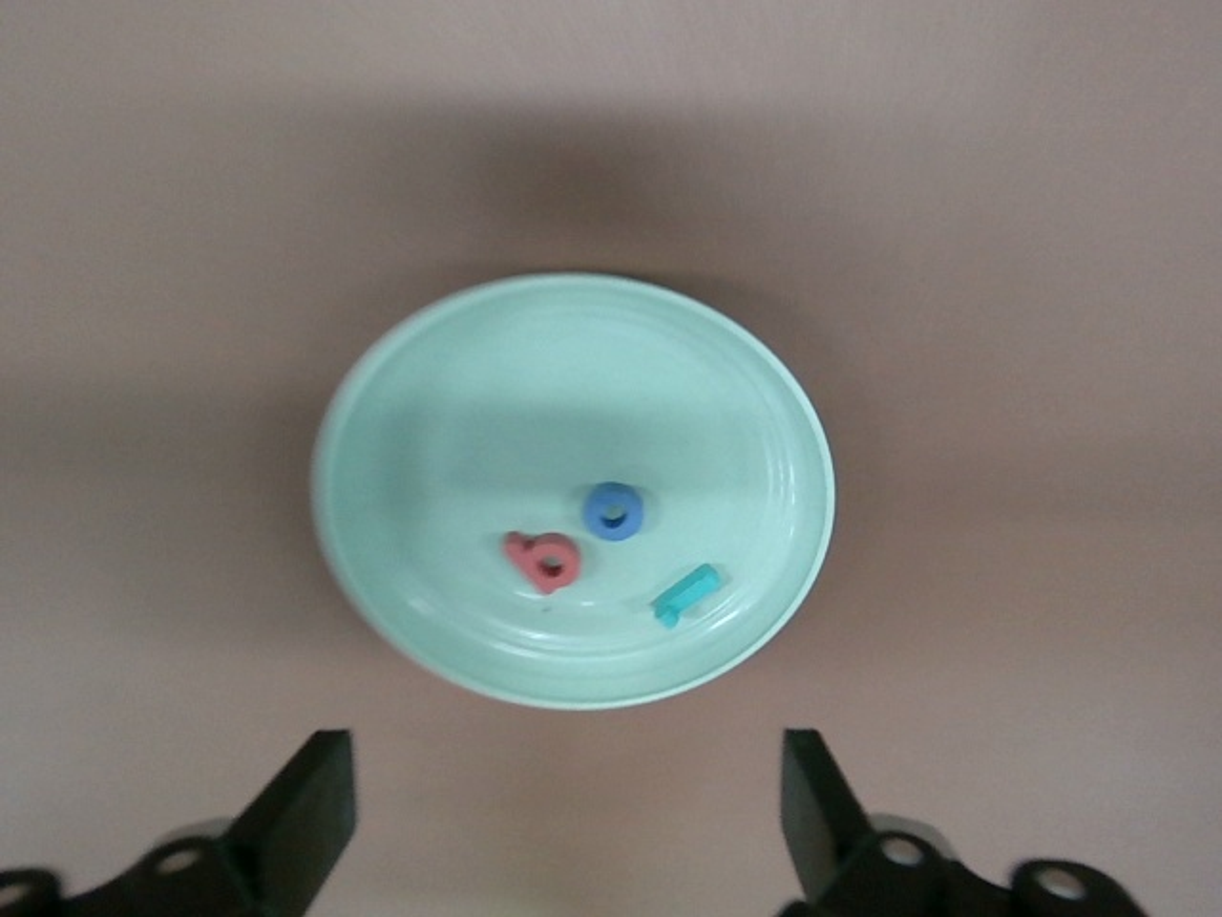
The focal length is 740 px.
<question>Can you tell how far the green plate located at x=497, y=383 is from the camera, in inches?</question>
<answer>11.1 inches</answer>
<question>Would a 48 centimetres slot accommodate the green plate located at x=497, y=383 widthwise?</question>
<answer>yes</answer>
